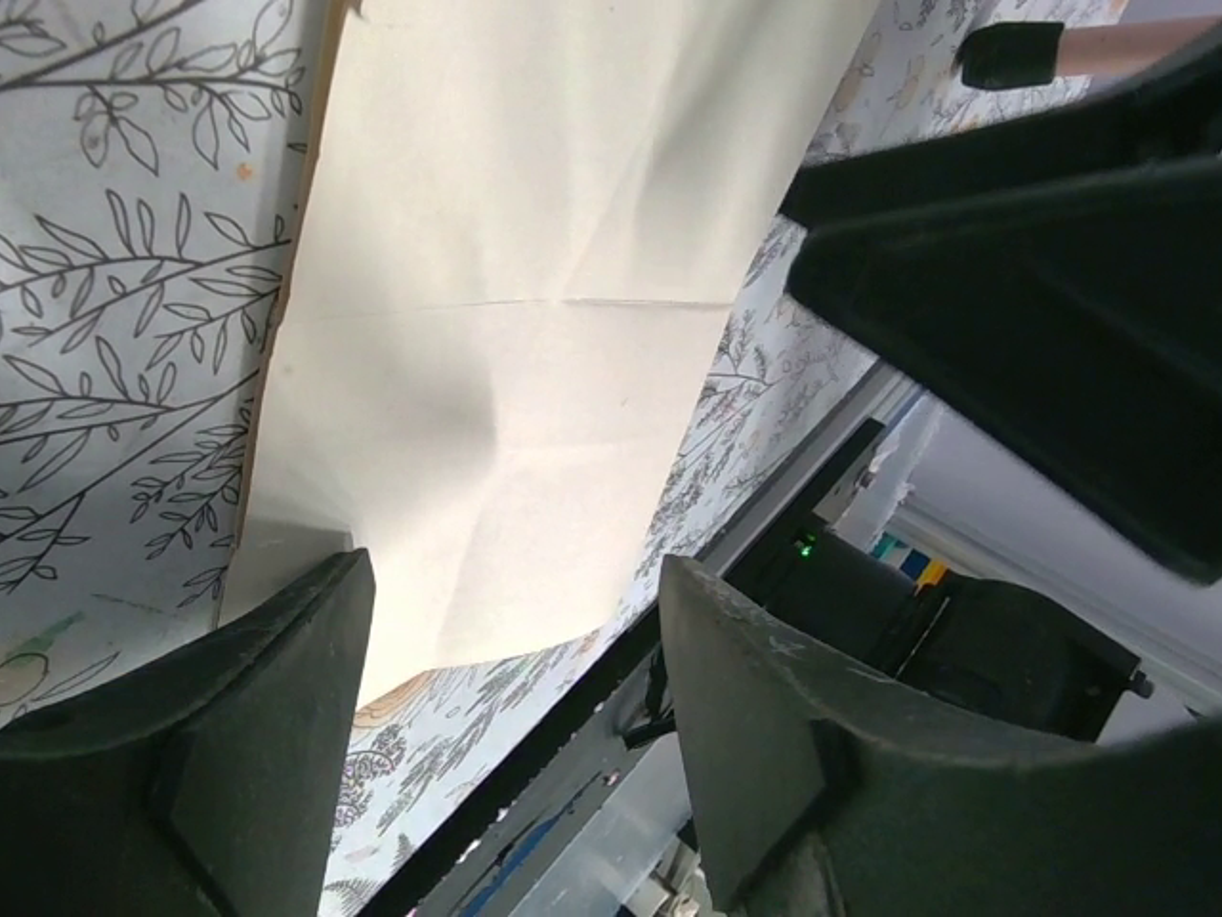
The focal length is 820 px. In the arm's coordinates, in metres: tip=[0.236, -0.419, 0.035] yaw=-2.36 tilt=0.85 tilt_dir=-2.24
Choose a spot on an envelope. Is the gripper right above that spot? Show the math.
Envelope: at (564, 142)
Spot straight below the gripper: (424, 511)
Gap right in the picture ≈ 0.036 m
Gap up in the picture ≈ 0.062 m
Picture right, in the arm's axes = (cos(yaw), sin(yaw)) = (cos(-2.36), sin(-2.36)) = (-0.710, -0.704)
Picture up, in the arm's axes = (-sin(yaw), cos(yaw)) = (0.704, -0.710)
Move = gap right × picture right + gap up × picture up = 0.036 × (-0.710, -0.704) + 0.062 × (0.704, -0.710) = (0.018, -0.069) m
Target = tip + move = (0.236, -0.419) + (0.018, -0.069) = (0.254, -0.488) m
Distance to move = √(0.018² + (-0.069)²) = 0.071 m
Lined up (within 0.02 m)? 0.071 ≥ 0.02, so no
